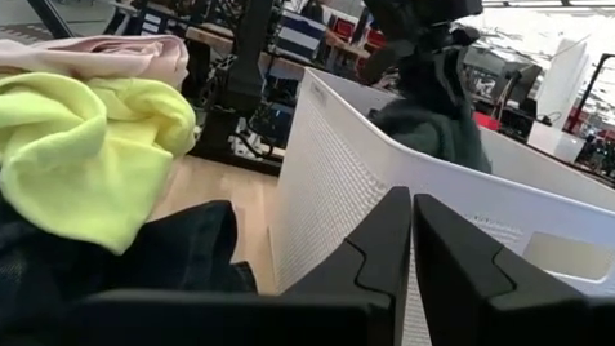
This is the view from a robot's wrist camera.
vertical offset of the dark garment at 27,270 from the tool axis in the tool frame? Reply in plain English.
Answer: The up/down move of the end effector in its own frame that lines it up with the dark garment at 27,270 is 0.053 m down.
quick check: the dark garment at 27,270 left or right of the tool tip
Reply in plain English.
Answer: In the photo, the dark garment at 27,270 is found to the left of the gripper.
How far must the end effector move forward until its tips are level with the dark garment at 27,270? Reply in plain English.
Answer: Measured along the approach axis, the fingertips are short of the dark garment at 27,270 by 0.044 m.
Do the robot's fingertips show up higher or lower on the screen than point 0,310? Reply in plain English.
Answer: In the frame, the robot's fingertips appear higher than point 0,310.
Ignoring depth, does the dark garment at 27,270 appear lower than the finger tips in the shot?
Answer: Yes.
